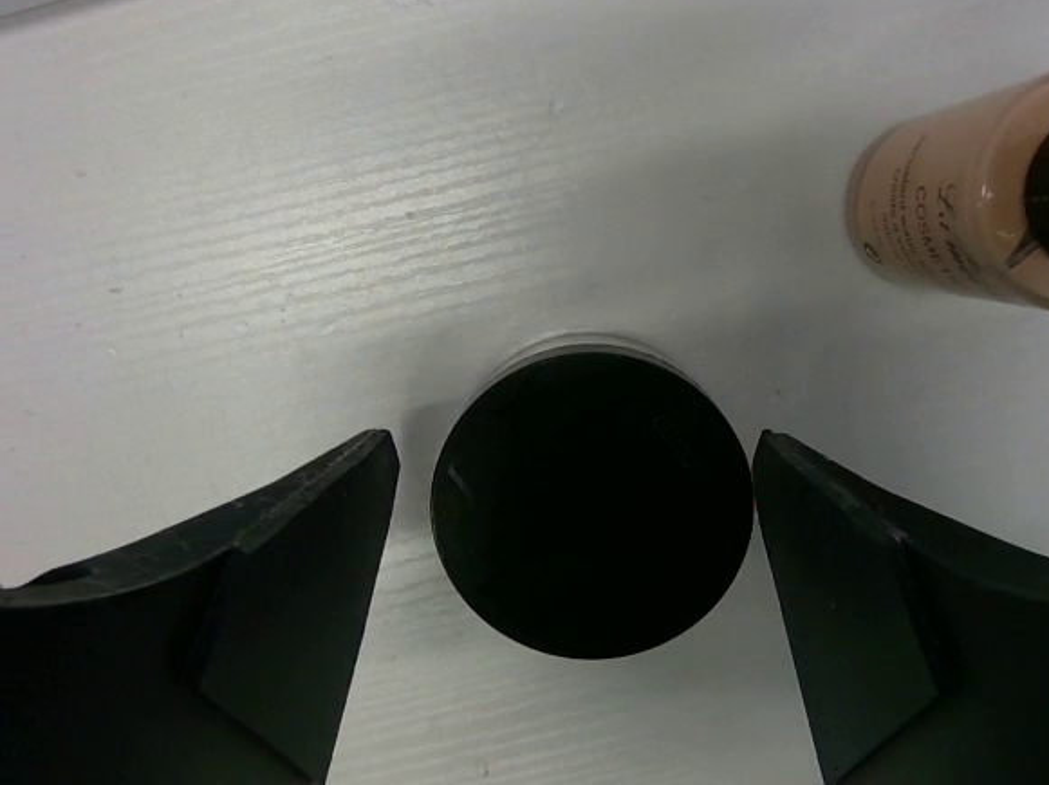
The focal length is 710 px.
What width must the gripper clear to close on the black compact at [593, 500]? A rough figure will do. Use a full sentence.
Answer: A grasp on the black compact at [593, 500] requires a jaw opening of about 6 cm.
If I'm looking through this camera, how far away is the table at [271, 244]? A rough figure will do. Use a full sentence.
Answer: The z-distance from the camera to the table at [271, 244] is 15 cm.
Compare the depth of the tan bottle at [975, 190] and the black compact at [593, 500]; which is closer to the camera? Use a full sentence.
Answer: Depth-wise, of the tan bottle at [975, 190] and the black compact at [593, 500], the nearer is the tan bottle.
